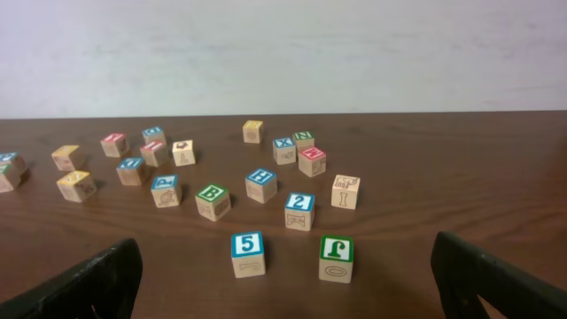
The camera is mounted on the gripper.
Input: The blue-lettered block at <166, 187> is how far from the camera (centimetres)?
Output: 36.0 cm
Input: Am I to the right of the cube at <299, 204>, meaning I should slide left? Reply YES or NO.
Output: NO
Input: how far is the blue-lettered block at <166, 187> off the gripper centerline, left or right (centimetres)?
Output: 14.5 cm to the left
